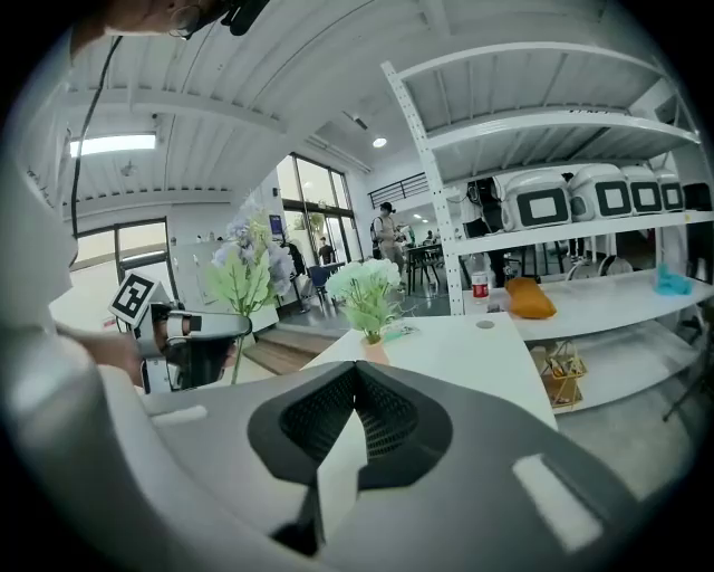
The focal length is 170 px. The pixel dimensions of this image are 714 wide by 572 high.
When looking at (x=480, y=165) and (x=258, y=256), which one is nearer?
(x=258, y=256)

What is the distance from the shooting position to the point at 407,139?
447.5cm

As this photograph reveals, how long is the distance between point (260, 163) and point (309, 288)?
2.474 metres

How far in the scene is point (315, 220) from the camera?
465.3cm

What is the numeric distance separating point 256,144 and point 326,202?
356.8 cm

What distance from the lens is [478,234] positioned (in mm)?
1414

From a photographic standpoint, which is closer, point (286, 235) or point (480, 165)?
point (480, 165)

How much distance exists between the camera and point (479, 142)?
48.8 centimetres

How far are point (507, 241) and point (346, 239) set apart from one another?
5430mm

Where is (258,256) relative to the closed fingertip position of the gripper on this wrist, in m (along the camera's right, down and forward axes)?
(-0.139, -0.089, 0.117)

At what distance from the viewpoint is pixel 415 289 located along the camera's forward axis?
2.762 meters

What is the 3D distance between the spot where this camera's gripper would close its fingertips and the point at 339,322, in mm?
2344

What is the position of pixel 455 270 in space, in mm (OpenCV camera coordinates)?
(372, -41, 601)

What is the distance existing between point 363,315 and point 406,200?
6.269m

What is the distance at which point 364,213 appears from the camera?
6.087 m

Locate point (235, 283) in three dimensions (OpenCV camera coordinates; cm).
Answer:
(-17.1, 0.2, 20.6)

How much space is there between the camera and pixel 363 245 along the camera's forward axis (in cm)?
615.7

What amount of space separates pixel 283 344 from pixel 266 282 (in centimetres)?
229.6

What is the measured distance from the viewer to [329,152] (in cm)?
454.6

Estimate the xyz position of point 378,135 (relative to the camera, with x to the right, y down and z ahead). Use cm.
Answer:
(61.2, -451.9, 429.1)

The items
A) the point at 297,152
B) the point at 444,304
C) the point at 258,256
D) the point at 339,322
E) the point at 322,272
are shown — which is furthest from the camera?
the point at 297,152

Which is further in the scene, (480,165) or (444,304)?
(444,304)

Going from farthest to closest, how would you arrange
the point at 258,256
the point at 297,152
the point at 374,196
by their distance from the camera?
1. the point at 374,196
2. the point at 297,152
3. the point at 258,256

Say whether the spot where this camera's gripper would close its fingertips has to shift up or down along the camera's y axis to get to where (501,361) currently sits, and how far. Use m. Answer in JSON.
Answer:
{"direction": "down", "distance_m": 0.130}

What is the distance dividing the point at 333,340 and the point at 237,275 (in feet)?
6.193

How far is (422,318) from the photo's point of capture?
636 millimetres

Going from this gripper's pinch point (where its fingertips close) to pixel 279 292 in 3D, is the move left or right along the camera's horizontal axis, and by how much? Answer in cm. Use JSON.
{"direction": "left", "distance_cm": 11.6}
